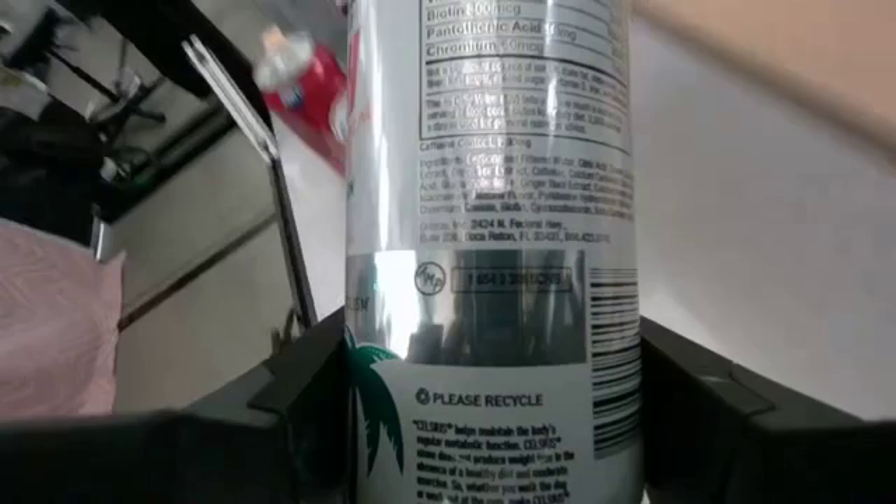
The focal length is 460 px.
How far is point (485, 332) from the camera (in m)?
0.067
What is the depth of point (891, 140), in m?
0.245
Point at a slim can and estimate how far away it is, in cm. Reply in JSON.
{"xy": [493, 335], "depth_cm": 6.7}
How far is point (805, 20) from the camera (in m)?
0.298
